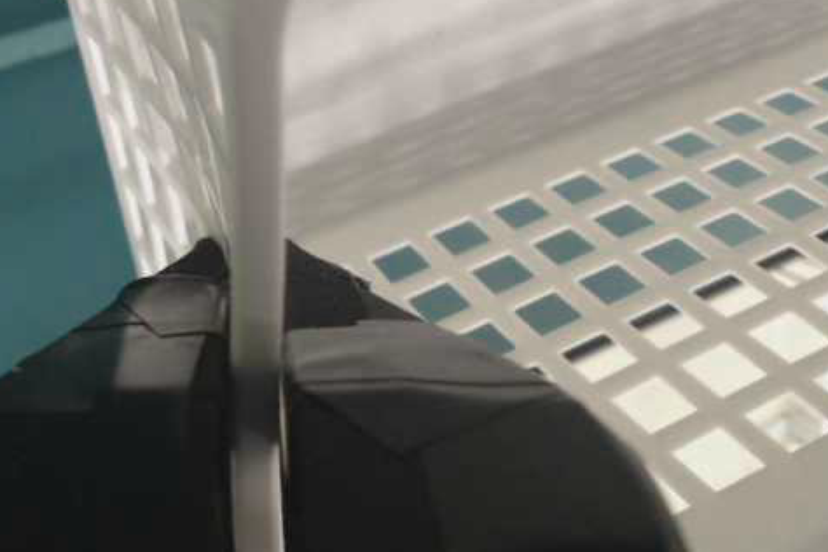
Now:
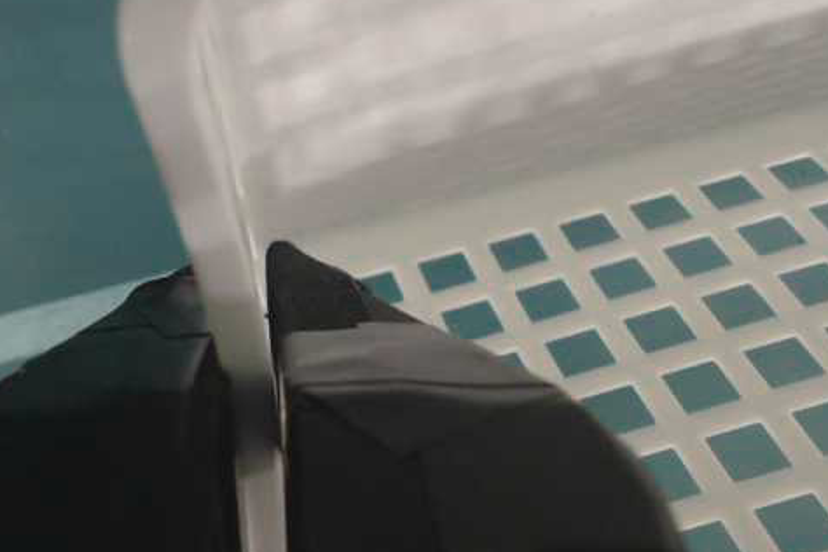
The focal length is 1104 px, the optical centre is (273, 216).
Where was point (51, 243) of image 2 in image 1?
out of view
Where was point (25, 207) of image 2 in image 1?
out of view
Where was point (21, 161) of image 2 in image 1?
out of view
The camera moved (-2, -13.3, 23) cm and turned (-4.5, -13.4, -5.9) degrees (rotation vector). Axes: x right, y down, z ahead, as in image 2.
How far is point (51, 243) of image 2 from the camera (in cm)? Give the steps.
Same point in image 1: out of view, so can't triangulate
Estimated depth ~ 25.0 cm
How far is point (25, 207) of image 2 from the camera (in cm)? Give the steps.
Same point in image 1: out of view, so can't triangulate
Estimated depth ~ 24.4 cm
